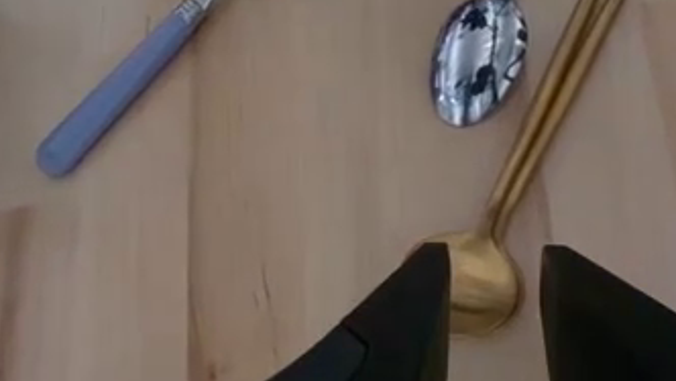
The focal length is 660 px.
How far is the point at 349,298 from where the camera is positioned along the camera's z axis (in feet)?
0.80

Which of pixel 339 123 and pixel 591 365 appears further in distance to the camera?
pixel 339 123

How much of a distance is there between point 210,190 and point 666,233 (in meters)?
0.17

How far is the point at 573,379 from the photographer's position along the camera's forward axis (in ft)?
0.28

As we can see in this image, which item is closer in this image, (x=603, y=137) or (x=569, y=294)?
(x=569, y=294)

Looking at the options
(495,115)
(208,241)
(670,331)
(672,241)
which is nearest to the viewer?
(670,331)

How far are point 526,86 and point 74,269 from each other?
0.19 m

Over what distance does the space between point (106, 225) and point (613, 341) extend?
0.804 ft

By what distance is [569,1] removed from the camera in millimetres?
249

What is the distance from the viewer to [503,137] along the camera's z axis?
0.798ft

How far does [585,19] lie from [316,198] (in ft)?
0.41

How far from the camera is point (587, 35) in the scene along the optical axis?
0.792 feet

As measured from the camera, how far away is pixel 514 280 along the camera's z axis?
217 mm

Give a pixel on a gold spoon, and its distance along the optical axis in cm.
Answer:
[546,129], 23.4 cm

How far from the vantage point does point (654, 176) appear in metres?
0.22

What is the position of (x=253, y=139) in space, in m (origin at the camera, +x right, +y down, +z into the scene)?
(-0.033, -0.021, 0.273)

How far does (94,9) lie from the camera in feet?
1.03

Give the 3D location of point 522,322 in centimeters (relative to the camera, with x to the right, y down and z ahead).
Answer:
(6.4, 4.6, 22.4)
